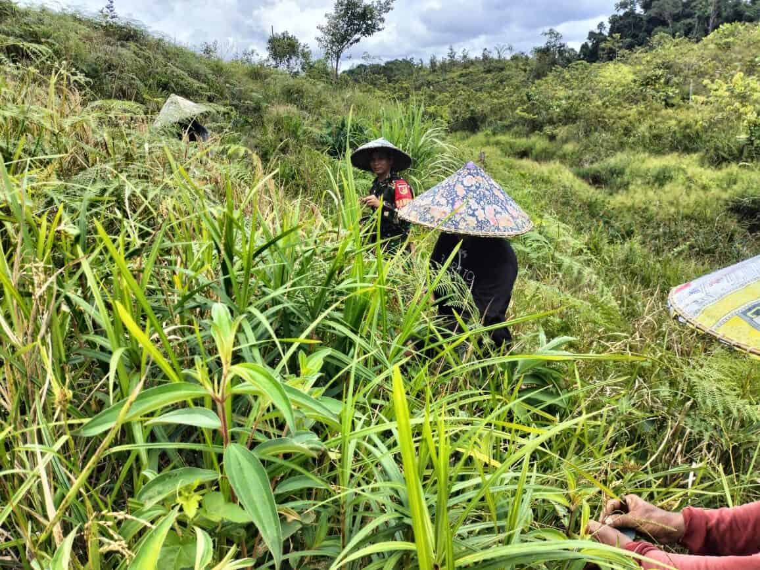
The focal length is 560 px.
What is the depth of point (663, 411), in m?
2.408
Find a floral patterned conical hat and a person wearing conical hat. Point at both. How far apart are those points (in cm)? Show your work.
Floral patterned conical hat: pixel (468, 208), depth: about 269.7 cm
Person wearing conical hat: pixel (475, 242), depth: about 292.9 cm
Offset across the image: about 16.5 cm
Depth offset = 292.9 - 269.7 = 23.2 cm
Straight-line distance = sqrt(offset across the image^2 + depth offset^2) = sqrt(16.5^2 + 23.2^2) = 28.5 cm
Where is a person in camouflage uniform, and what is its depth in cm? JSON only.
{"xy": [386, 187], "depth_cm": 393.8}
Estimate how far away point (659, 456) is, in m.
2.263
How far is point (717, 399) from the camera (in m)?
2.203
